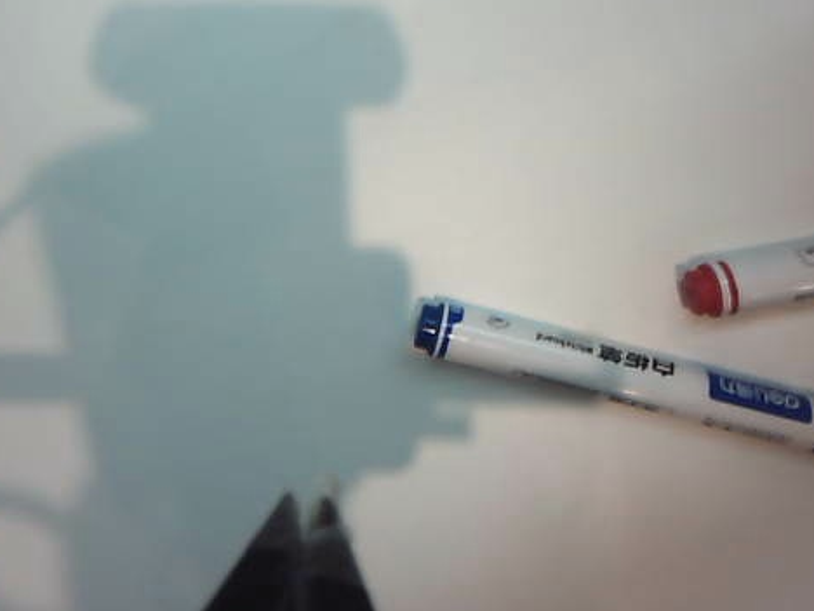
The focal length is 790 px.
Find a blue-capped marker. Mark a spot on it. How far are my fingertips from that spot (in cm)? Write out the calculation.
Where the fingertips would meet: at (304, 528), depth ≈ 9.5 cm
Blue-capped marker: at (458, 331), depth ≈ 21.4 cm
Forward = object depth − fingertip depth = 21.4 − 9.5 = 11.9 cm
Right of the fingertips ≈ 3.0 cm
Down from the fingertips ≈ -0.5 cm
Total distance = √(forward² + right² + down²) = √(11.9² + 3.0² + (-0.5)²) = 12.3 cm
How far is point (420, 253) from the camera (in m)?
0.23
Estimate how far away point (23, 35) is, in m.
0.23
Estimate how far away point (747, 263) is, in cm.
21.6
